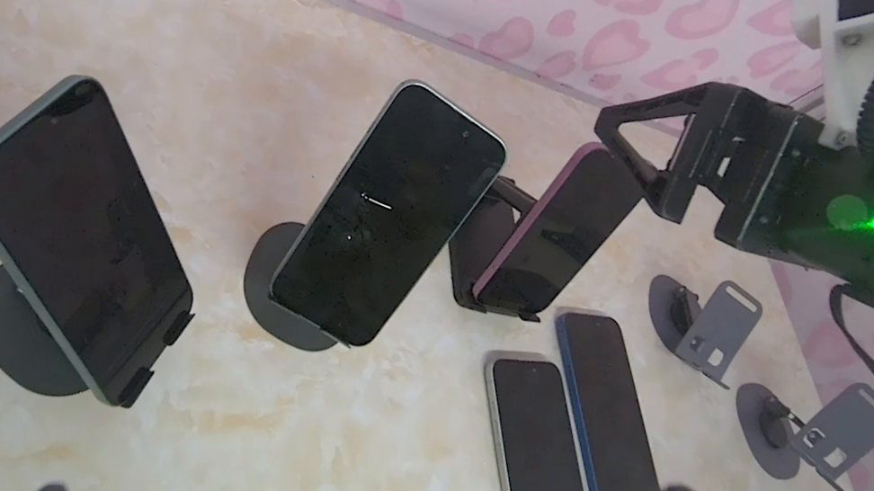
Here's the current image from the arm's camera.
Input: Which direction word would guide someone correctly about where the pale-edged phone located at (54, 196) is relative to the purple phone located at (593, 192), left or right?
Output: Left.
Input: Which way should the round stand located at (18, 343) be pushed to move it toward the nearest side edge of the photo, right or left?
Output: Left.
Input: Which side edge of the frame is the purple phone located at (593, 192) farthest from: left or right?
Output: Left.
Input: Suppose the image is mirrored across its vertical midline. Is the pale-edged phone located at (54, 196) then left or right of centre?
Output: Right.
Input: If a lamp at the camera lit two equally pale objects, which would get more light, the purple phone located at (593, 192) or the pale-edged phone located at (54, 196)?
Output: The pale-edged phone.
